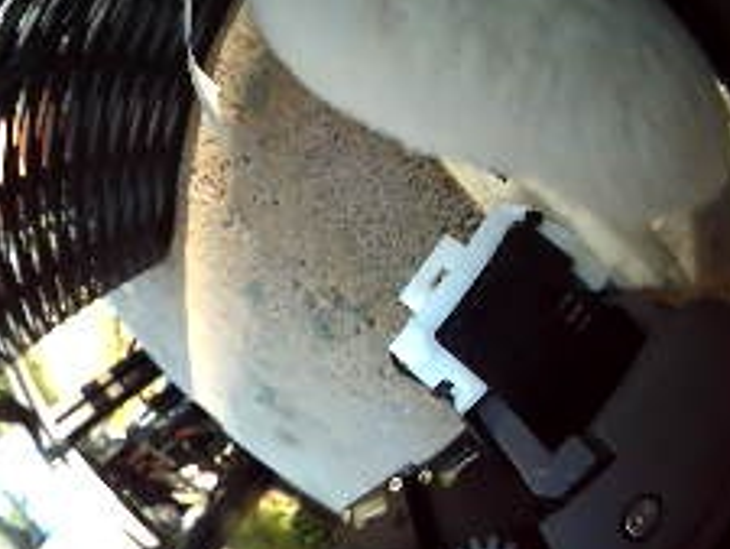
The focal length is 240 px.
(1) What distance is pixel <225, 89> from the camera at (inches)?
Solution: 3.2
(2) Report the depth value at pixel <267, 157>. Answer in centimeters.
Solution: 8.7
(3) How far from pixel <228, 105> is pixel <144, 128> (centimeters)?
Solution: 3.6
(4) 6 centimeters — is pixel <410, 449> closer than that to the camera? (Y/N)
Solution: N.
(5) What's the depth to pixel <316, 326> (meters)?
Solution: 0.108
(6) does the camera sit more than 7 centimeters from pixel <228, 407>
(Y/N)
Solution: Y.
